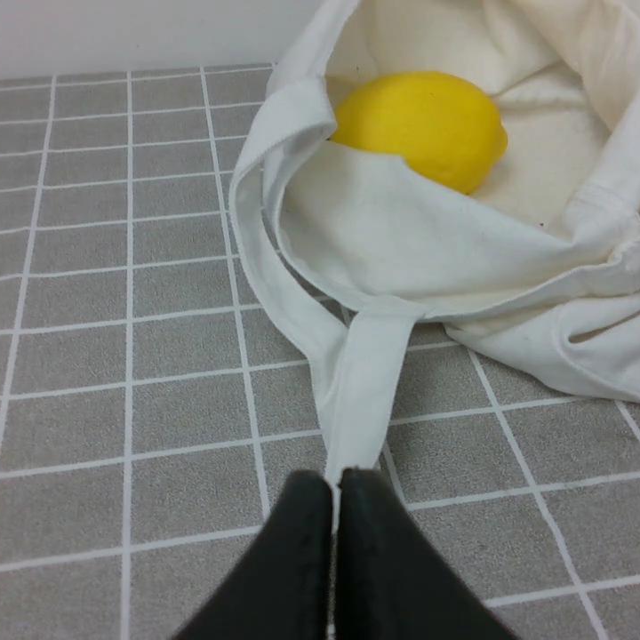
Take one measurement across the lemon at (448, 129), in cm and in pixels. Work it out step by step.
True span ≈ 7.8 cm
Endpoints: (352, 91), (503, 152)
Apparent span = sqrt((503 - 352)^2 + (152 - 91)^2) = 163 px
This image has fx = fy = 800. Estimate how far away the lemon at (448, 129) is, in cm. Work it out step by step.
Depth = focal length * true span / apparent span = 800 * 7.8 / 163 = 38.3 cm
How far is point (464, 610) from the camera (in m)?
0.079
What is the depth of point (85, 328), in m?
0.341
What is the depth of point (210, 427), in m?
0.303
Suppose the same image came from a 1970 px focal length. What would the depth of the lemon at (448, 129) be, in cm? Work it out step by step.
Depth = focal length * true span / apparent span = 1970 * 7.8 / 163 = 94.3 cm
